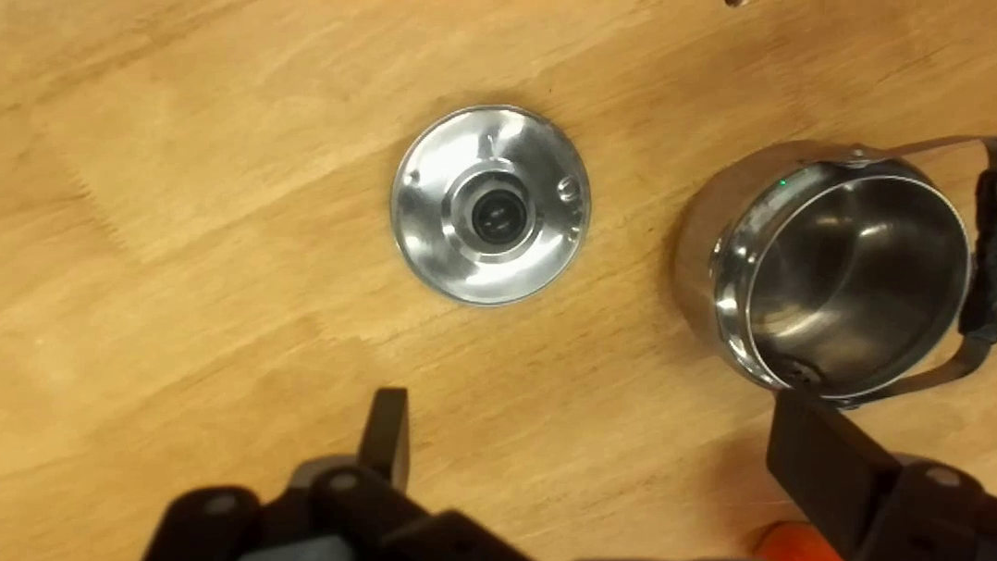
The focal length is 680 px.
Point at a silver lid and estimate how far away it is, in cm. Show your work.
Location: (489, 186)
Edges: (400, 249), (580, 159)
Apparent size = sqrt((580 - 400)^2 + (249 - 159)^2) = 201 px
Real size ≈ 9.4 cm
Distance = focal length * real size / apparent size = 680 * 9.4 / 201 = 31.8 cm
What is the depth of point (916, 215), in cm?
29.2
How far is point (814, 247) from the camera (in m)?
0.347
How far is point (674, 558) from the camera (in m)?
0.422
